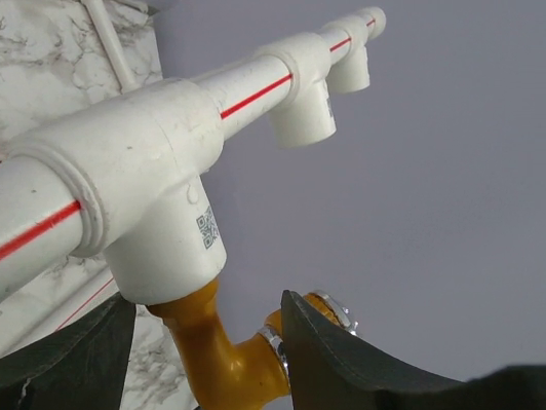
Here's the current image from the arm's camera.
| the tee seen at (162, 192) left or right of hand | left |
